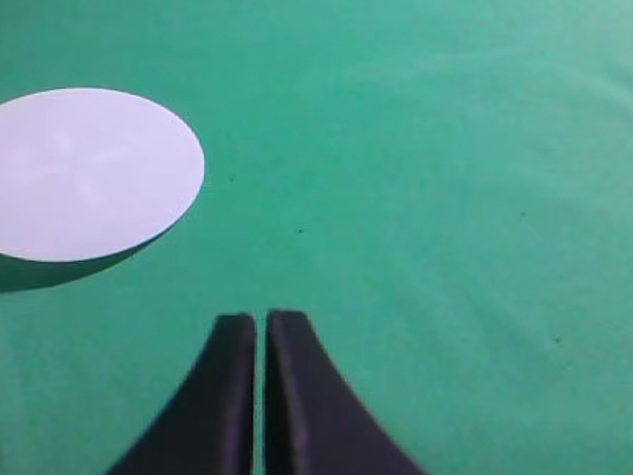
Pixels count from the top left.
[request] Which is the closer of the two, the spot at pixel (590,132) or the spot at pixel (600,305)?
[reply] The spot at pixel (600,305).
[request] Which of these is closer to the viewer: the spot at pixel (98,414) or the spot at pixel (377,244)?
[reply] The spot at pixel (98,414).
[request] I'm wondering how far the spot at pixel (377,244) is from the spot at pixel (459,209). Report lengths in m. Round it.
[reply] 0.04 meters.
[request] At what distance from the camera does the spot at pixel (459,209) appear (m)? Round it.
[reply] 0.32 meters.
[request] Depth reading at the spot at pixel (455,301) (m)? Round it.
[reply] 0.29 meters.
[request] depth of the spot at pixel (11,336)
Report lengths in m. Round it.
[reply] 0.28 meters.
